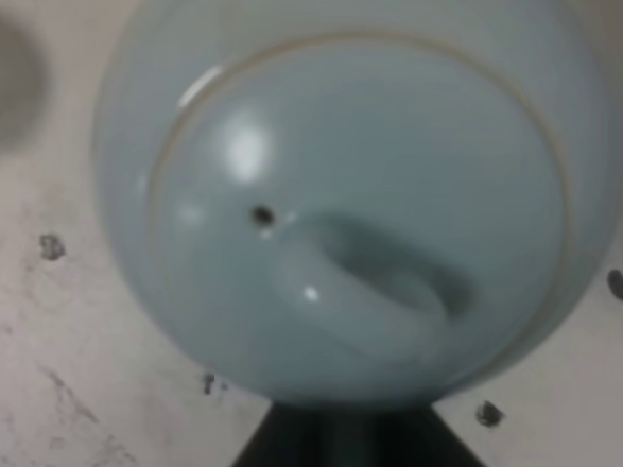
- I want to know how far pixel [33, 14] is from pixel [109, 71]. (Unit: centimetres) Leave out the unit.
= 3.6
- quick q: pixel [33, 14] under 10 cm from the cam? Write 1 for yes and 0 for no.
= 0
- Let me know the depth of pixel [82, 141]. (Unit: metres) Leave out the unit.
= 0.249
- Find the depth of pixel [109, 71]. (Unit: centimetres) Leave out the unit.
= 24.4
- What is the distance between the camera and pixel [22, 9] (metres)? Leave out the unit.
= 0.245
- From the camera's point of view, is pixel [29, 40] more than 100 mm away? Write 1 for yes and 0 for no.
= 1
